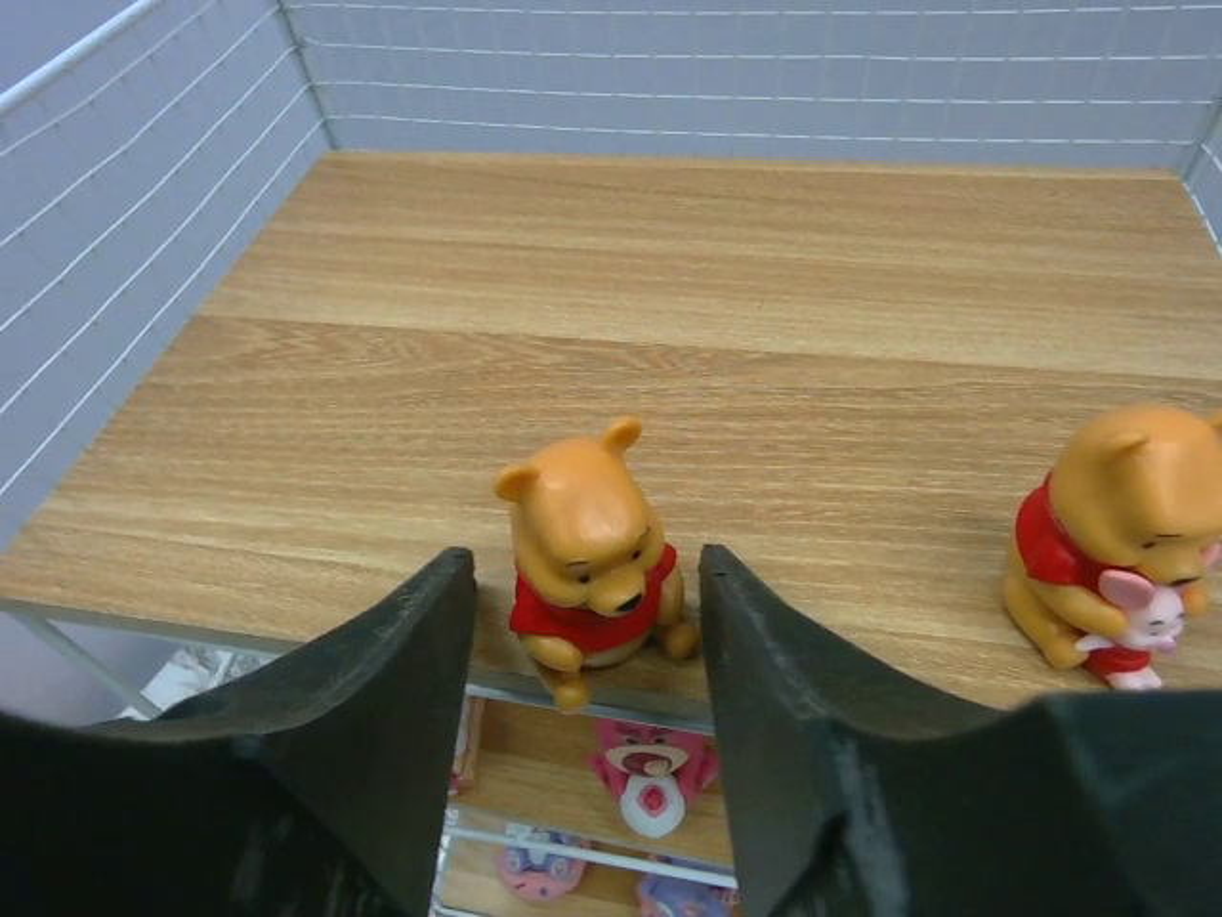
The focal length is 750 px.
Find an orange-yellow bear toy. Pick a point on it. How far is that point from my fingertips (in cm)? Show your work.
Where the fingertips would meet: pixel (585, 561), depth: about 14.9 cm
Orange-yellow bear toy: pixel (590, 545), depth: about 10.9 cm
Ahead = object depth - fingertip depth = 10.9 - 14.9 = -4.0 cm
Right of the fingertips: about 0.2 cm
Down from the fingertips: about -0.8 cm
Distance = sqrt(ahead^2 + right^2 + down^2) = sqrt((-4.0)^2 + 0.2^2 + (-0.8)^2) = 4.1 cm
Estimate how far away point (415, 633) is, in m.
0.101
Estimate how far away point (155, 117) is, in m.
0.202
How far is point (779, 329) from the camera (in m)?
0.198
